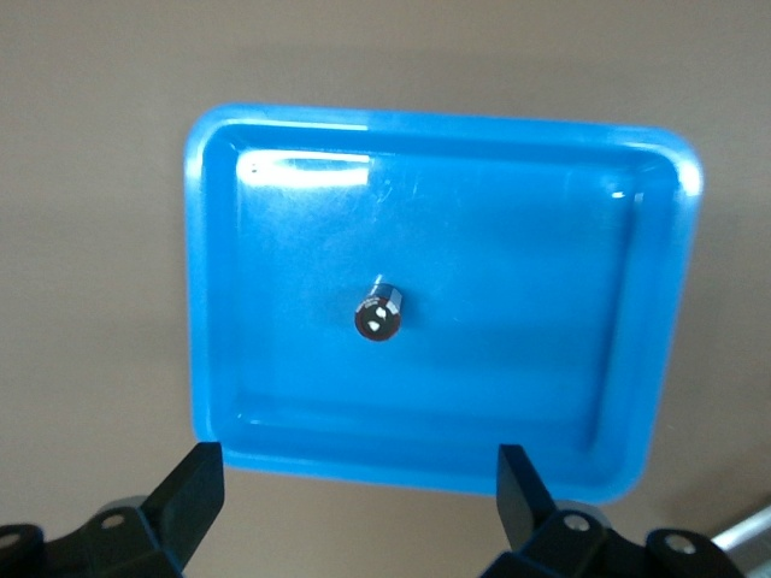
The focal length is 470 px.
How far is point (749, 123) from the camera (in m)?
0.31
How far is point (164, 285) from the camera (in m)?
0.36
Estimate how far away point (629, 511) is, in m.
0.37
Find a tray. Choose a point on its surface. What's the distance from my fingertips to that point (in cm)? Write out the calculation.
Where the fingertips would meet: pixel (359, 470), depth ≈ 16.4 cm
Tray: pixel (210, 302), depth ≈ 33.3 cm
Forward = object depth - fingertip depth = 33.3 - 16.4 = 16.9 cm
Right of the fingertips ≈ -11.8 cm
Down from the fingertips ≈ -5.6 cm
Total distance = sqrt(forward^2 + right^2 + down^2) = sqrt(16.9^2 + (-11.8)^2 + (-5.6)^2) = 21.4 cm
